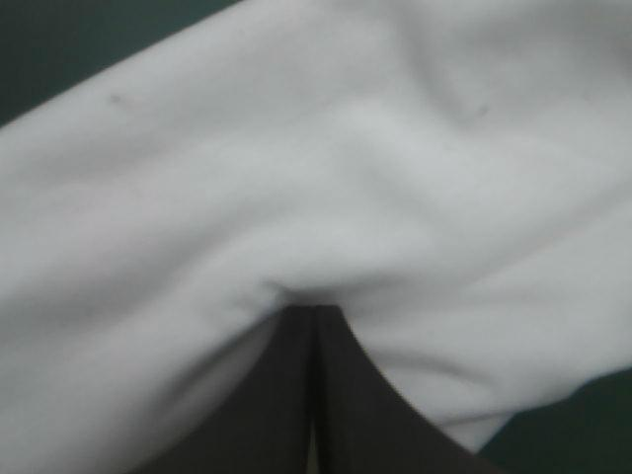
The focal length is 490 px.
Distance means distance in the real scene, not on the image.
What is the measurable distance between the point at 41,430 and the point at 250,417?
0.066 meters

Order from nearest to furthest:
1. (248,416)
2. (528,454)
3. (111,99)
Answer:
(248,416) → (111,99) → (528,454)

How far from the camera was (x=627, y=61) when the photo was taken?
0.128m

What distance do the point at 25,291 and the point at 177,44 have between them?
0.205 feet

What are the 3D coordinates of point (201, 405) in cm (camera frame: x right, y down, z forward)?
(-2.6, 4.6, 11.8)

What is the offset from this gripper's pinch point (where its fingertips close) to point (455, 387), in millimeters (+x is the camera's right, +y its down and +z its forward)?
(35, 13, 5)

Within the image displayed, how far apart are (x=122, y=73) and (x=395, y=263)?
75 mm

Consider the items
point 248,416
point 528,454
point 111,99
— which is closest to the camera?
point 248,416

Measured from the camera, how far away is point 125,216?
0.109 meters

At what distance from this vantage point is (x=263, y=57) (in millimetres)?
112

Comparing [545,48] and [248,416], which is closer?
[248,416]

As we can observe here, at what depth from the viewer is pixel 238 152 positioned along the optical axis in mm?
113

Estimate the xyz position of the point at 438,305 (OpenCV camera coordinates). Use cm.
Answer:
(3.2, 2.4, 12.4)

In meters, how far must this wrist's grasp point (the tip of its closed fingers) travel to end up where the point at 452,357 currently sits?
0.035

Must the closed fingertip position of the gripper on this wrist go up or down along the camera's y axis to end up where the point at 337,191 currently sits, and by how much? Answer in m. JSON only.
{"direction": "up", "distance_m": 0.037}

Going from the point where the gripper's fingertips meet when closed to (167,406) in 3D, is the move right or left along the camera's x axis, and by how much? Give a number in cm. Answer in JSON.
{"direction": "left", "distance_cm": 3.6}

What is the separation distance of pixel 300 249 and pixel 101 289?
45 mm

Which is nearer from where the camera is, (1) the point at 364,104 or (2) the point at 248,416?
(2) the point at 248,416

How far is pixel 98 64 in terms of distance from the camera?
11.5 centimetres

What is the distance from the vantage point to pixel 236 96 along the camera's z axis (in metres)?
0.111

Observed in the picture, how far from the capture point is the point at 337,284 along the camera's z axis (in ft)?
0.377

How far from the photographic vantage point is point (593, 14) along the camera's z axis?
0.411 ft

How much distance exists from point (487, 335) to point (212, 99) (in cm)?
8.9

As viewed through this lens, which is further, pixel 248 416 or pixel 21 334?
pixel 21 334

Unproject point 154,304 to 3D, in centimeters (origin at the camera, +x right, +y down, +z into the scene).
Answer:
(-3.6, 2.1, 11.4)

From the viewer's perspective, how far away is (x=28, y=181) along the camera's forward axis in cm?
10.7
